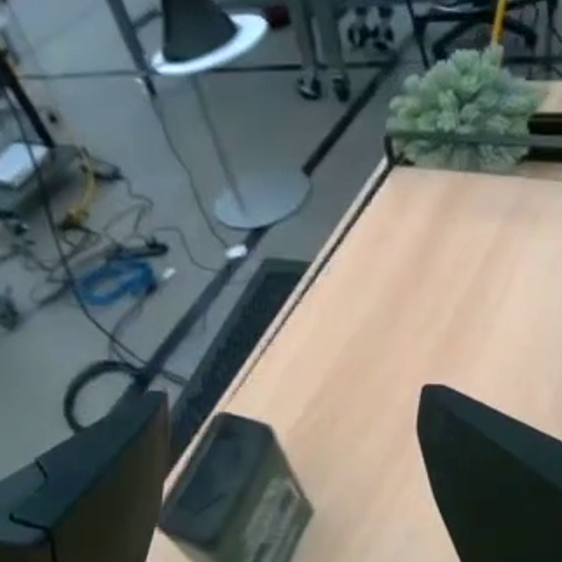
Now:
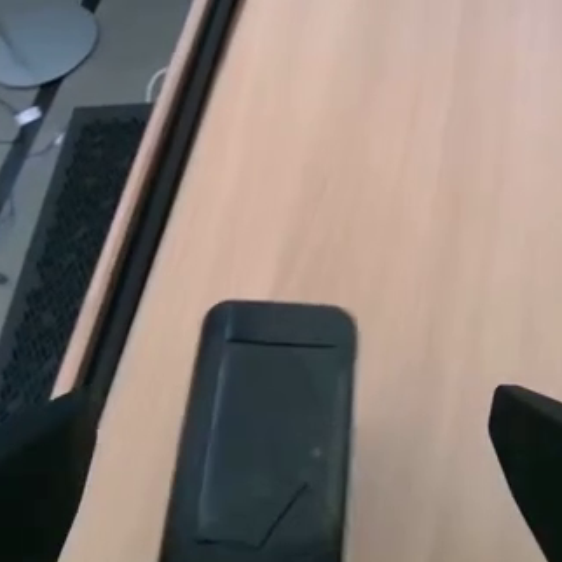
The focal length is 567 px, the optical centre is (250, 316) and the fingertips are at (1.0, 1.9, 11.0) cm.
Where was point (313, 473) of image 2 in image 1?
[227, 490]
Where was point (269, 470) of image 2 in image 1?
[211, 485]
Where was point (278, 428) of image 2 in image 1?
[221, 470]
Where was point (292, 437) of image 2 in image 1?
[225, 474]
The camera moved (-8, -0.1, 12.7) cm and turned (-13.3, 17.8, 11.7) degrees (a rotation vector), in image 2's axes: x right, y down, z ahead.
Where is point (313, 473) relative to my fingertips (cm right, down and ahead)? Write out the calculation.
Same point in image 1: (227, 490)
Lens distortion: small
Corrected for the turn = (227, 490) rotated by (13.3, -17.8, -11.7) degrees = (72, 378)
Parallax in x = 72 - 313 = -241 px
Pixels from centre = 72 - 250 = -178 px
Depth = (focal length * move right - pixels from centre * move ahead) / parallax = (567 * (-8) - (-178) * 12.7) / (-241) = (-4536 - (-2260.6)) / (-241) = -2275.4 / (-241) = 9.4 cm
Right of the camera = (x - centre x) * depth / focal length = (313 - 250) * 9.4 / 567 = 1.0 cm
Down from the camera = (y - centre y) * depth / focal length = (473 - 316) * 9.4 / 567 = 2.6 cm
From the fingertips = (right, down, depth) - fingertips = (1.0, 2.6, 9.4) - (1.0, 1.9, 11.0) = (0.0, 0.7, -1.6) cm
Between the fingers? yes
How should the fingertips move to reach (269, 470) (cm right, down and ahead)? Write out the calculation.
Same point in image 1: (211, 485)
Lens distortion: small
Corrected for the turn = (211, 485) rotated by (13.3, -17.8, -11.7) degrees = (54, 377)
Parallax in x = 54 - 269 = -215 px
Pixels from centre = 54 - 250 = -196 px
Depth = (focal length * move right - pixels from centre * move ahead) / parallax = (567 * (-8) - (-196) * 12.7) / (-215) = (-4536 - (-2489.2)) / (-215) = -2046.8 / (-215) = 9.5 cm
Right of the camera = (x - centre x) * depth / focal length = (269 - 250) * 9.5 / 567 = 0.3 cm
Down from the camera = (y - centre y) * depth / focal length = (470 - 316) * 9.5 / 567 = 2.6 cm
From the fingertips = (right, down, depth) - fingertips = (0.3, 2.6, 9.5) - (1.0, 1.9, 11.0) = (-0.7, 0.7, -1.5) cm
Between the fingers? yes
